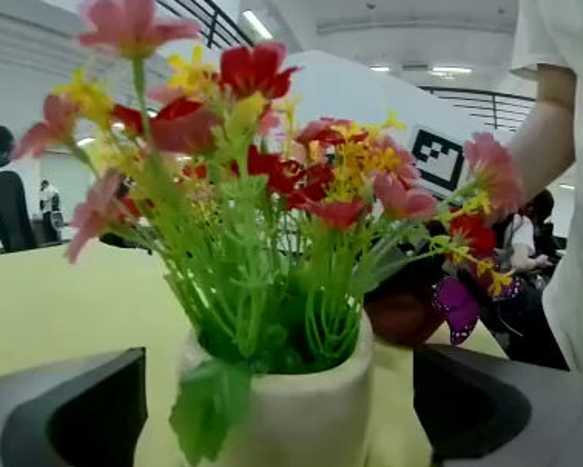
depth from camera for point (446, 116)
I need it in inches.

Roughly 118.3 in.

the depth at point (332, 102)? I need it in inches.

Roughly 138.6 in.

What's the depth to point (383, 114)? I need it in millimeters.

Roughly 3295 mm.

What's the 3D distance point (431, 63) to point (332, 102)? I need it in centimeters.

Roughly 534.5 cm.

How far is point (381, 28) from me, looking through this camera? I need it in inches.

Roughly 192.0 in.

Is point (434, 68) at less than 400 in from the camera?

Yes.

